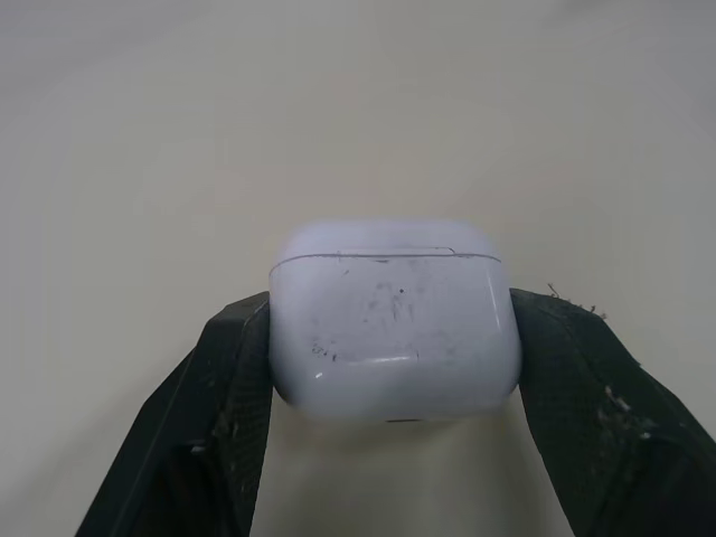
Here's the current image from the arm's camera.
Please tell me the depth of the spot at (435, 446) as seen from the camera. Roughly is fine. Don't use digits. nine centimetres
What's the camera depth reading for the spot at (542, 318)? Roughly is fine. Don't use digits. eight centimetres
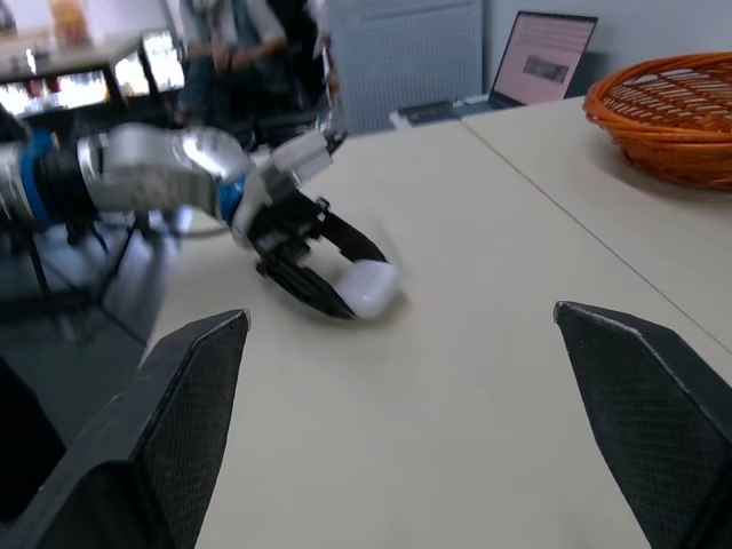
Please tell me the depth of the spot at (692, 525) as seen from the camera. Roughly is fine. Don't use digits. six centimetres
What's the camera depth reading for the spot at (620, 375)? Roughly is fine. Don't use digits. eight centimetres
